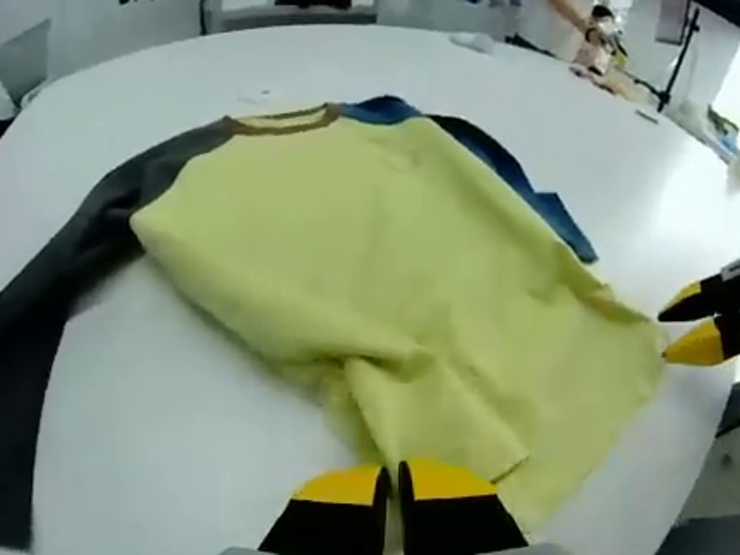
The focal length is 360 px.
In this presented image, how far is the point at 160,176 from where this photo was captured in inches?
10.66

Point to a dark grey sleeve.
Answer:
[24,353]

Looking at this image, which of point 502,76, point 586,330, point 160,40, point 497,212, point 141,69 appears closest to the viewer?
point 586,330

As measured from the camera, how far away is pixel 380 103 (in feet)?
1.285

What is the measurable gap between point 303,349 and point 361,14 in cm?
237.7

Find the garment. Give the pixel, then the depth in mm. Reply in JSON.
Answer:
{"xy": [385, 267], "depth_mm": 235}

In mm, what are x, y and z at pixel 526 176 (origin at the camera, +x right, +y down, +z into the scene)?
(158, -106, 339)

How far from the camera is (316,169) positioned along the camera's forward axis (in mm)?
302

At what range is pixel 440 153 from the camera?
0.318 m

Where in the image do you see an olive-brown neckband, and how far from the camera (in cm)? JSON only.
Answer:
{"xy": [285, 121], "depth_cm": 36.5}

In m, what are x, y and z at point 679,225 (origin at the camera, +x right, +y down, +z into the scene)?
(0.437, -0.083, 0.377)

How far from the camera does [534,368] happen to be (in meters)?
0.196

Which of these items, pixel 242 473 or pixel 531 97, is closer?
pixel 242 473

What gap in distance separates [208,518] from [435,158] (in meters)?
0.319

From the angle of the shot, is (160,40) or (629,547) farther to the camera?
(160,40)

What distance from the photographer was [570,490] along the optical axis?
147 millimetres

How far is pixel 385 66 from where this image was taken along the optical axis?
0.584 m

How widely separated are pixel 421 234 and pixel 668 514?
26.4 cm

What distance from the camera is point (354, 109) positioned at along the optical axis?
1.292 ft

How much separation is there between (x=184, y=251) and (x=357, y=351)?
125mm
